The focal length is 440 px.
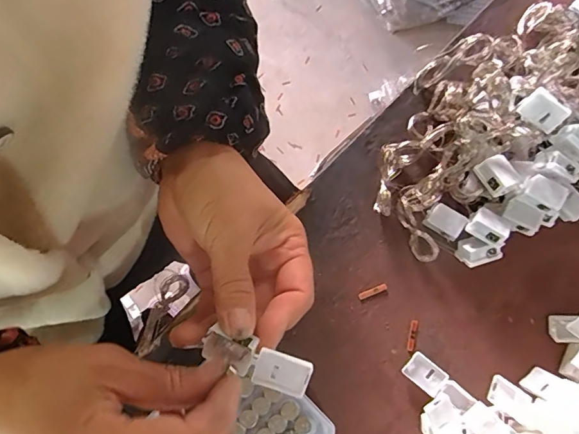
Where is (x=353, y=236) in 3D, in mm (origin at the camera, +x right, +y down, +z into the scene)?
(49, 16, 346)

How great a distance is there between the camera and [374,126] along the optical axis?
360mm

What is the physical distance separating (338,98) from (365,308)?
938mm

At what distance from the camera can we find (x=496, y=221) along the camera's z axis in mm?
324

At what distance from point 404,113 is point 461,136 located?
0.053 m

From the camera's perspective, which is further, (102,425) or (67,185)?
(67,185)

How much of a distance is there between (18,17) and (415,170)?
281 mm

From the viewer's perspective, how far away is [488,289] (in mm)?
340

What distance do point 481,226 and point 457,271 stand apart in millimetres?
40

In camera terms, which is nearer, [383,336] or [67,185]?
[67,185]

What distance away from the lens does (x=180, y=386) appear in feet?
0.650

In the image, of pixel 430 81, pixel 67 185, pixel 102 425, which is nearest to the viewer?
pixel 102 425

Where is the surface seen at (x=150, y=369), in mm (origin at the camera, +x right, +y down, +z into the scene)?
(-65, 71, 200)

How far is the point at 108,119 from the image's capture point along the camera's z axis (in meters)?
0.214

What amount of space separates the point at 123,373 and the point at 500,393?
0.827 feet

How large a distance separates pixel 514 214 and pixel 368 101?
0.870 meters

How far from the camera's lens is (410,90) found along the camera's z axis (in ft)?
1.196

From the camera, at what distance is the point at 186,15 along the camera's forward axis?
27.2 centimetres

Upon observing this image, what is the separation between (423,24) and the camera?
3.949 ft

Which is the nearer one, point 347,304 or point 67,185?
point 67,185

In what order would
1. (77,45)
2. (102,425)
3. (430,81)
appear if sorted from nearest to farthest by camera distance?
(102,425) < (77,45) < (430,81)

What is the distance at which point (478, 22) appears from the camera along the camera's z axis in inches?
15.67

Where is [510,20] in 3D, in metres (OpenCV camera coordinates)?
(0.184, -0.163, 0.388)
